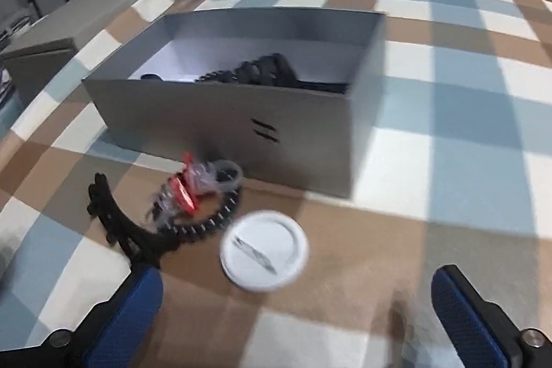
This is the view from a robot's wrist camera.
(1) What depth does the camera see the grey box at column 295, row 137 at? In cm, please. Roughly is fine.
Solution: 15 centimeters.
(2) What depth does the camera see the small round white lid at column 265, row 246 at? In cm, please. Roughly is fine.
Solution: 15 centimeters.
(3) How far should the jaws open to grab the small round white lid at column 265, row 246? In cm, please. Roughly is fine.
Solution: 4 centimeters.
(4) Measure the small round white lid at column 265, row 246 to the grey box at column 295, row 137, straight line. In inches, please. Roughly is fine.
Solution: 2 inches.
